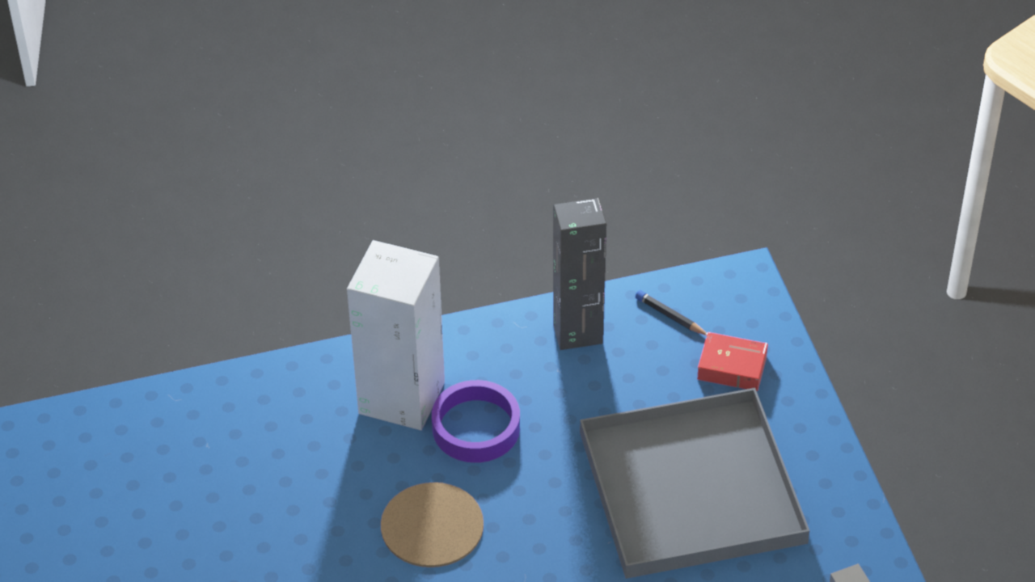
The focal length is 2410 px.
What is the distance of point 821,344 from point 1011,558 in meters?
0.440

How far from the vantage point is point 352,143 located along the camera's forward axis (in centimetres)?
375.5

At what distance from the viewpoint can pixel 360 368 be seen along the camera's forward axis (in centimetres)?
247.5

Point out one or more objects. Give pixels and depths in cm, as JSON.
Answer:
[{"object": "pencil", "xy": [669, 312], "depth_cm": 261.3}, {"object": "box", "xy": [397, 334], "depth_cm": 241.4}]

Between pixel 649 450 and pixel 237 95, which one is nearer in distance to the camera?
pixel 649 450

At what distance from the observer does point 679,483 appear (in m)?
2.462

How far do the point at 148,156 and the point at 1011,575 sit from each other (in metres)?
1.468

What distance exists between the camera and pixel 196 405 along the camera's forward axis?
2.543 m

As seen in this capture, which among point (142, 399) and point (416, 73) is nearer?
point (142, 399)

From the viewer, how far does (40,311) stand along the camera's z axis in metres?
3.523

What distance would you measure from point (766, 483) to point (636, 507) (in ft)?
0.450

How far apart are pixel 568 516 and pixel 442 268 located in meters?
1.174

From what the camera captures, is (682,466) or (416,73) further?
(416,73)

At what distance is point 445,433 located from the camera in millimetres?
2483

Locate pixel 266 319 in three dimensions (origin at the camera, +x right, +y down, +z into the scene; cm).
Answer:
(-36.6, 4.2, 350.8)

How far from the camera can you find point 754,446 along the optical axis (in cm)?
249.4

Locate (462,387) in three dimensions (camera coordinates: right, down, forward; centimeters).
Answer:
(-5.7, 10.1, 252.5)

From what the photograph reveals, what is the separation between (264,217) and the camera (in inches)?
143.66
